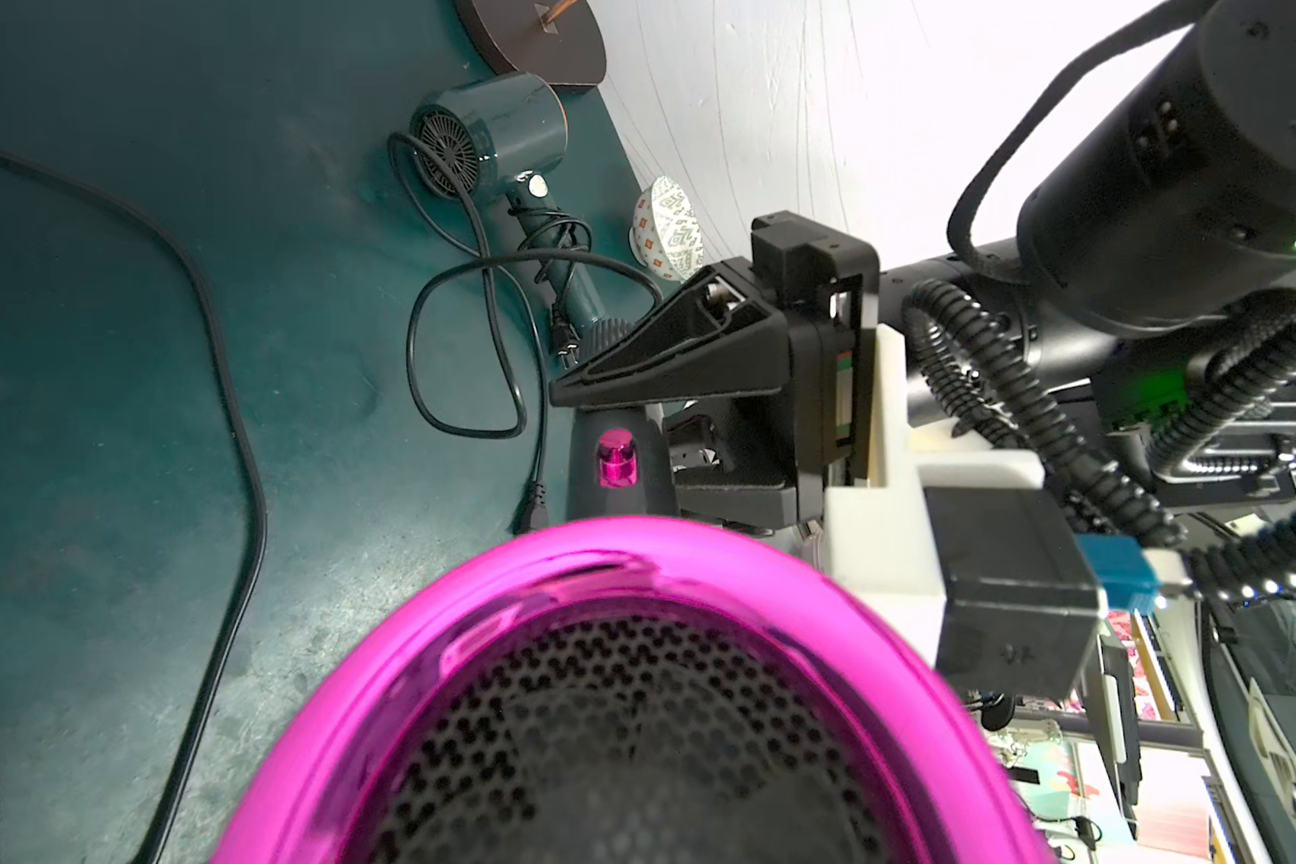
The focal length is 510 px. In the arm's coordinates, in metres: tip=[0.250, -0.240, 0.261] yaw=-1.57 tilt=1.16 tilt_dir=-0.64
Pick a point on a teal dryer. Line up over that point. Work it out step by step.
Teal dryer: pixel (499, 135)
Where the gripper would land: (186, 654)
Error right in the image ≈ 0.083 m
Error up in the image ≈ 0.315 m
Image right, in the arm's axes = (cos(yaw), sin(yaw)) = (cos(-1.57), sin(-1.57)) = (0.001, -1.000)
Image up, in the arm's axes = (-sin(yaw), cos(yaw)) = (1.000, 0.001)
Move = error right × image right + error up × image up = 0.083 × (0.001, -1.000) + 0.315 × (1.000, 0.001) = (0.315, -0.083) m
Target = tip + move = (0.250, -0.240) + (0.315, -0.083) = (0.565, -0.323) m
Distance to move = √(0.315² + (-0.083)²) = 0.326 m
Lined up to begin with (within 0.02 m)? 0.326 ≥ 0.02, so no
